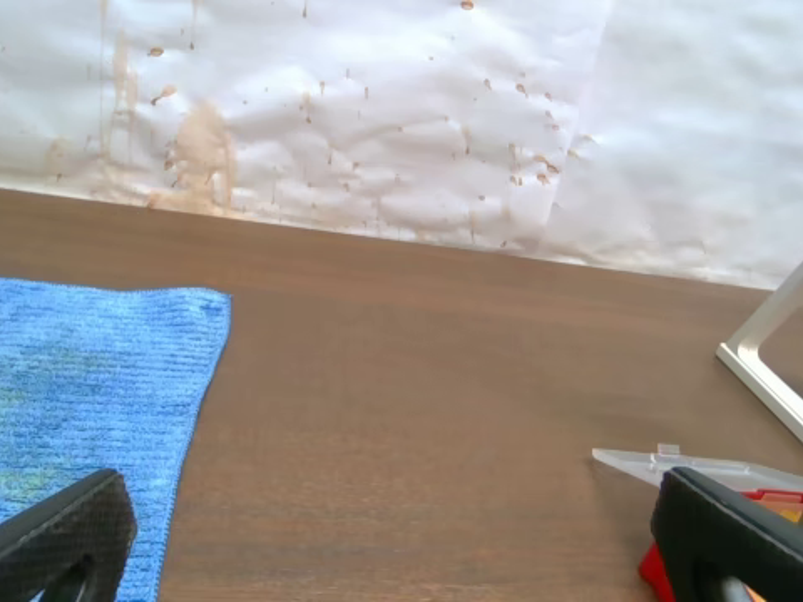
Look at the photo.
Hooking the cloth seen at (7, 417) and towing it rightward across the picture would take it which way, toward the centre or away from the centre?
(A) away from the centre
(B) toward the centre
(B) toward the centre

If the image were mistakenly rotated 180 degrees, which side of centre would the cloth seen at (7, 417) land on, right or left?
(A) left
(B) right
(B) right

